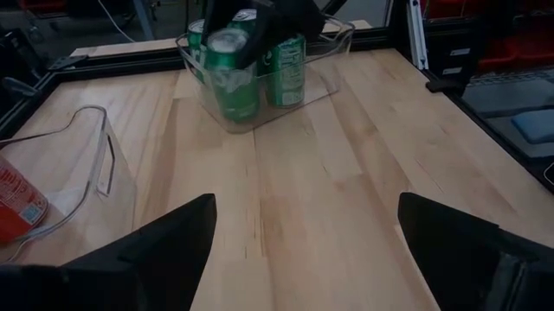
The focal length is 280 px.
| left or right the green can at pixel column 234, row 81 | Left |
